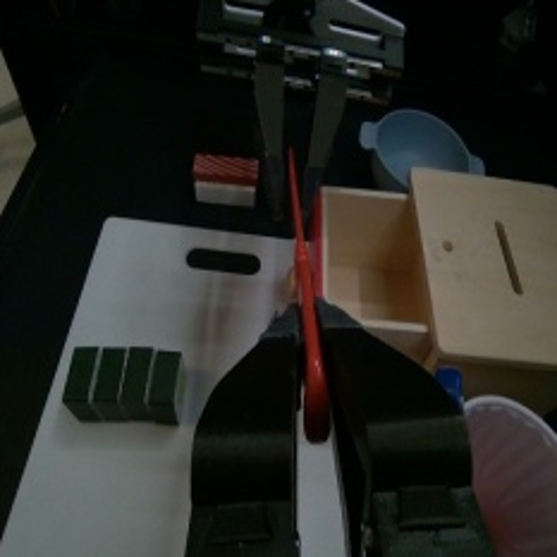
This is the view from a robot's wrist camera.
The estimated distance from the surface at (99, 58) to the surface at (175, 268) is 0.31 m.
The distance between the lens and the surface at (99, 58) is 0.54 m.
The depth at the surface at (170, 213) is 0.43 m.
The distance of the surface at (548, 479) from the surface at (204, 80) is about 0.52 m.
Of the two, the surface at (548, 479) and the surface at (204, 80), the farther is the surface at (204, 80).
From the lens, the surface at (175, 268) is about 0.39 m away.
